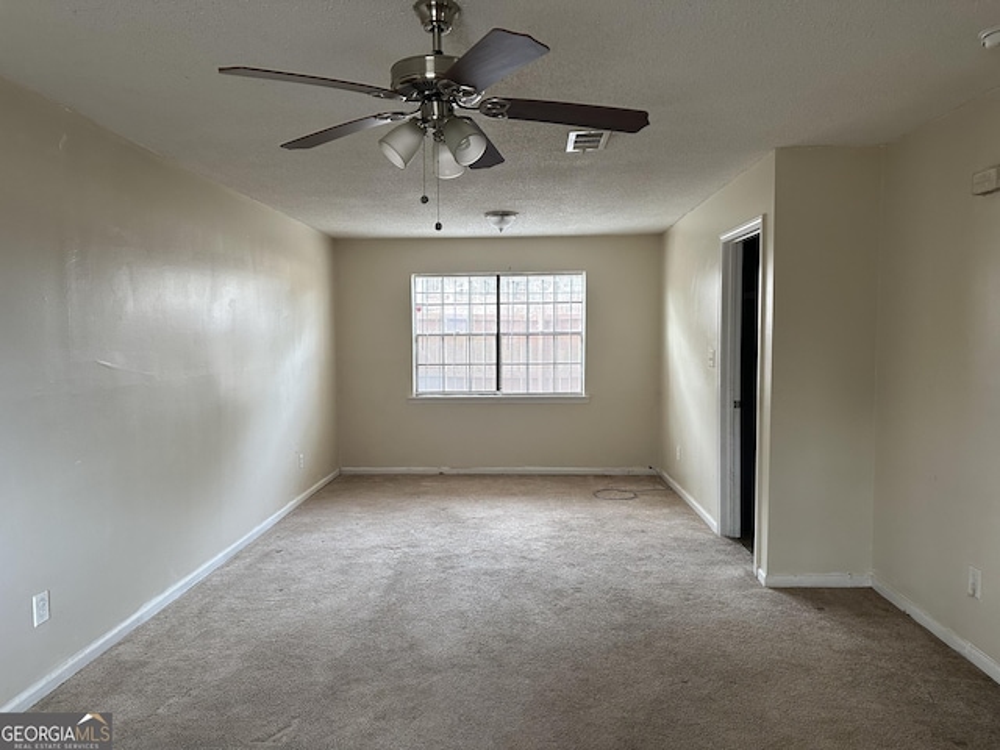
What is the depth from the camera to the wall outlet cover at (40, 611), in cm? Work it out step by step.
Edges: (40, 592), (40, 625)
True size across the line of sight ≈ 13.0 cm
Size in pixels = 625 − 592 = 33 px
Focal length ≈ 640 px
Depth = focal length × true size ÷ size in pixels = 640 × 13.0 ÷ 33 = 252.1 cm
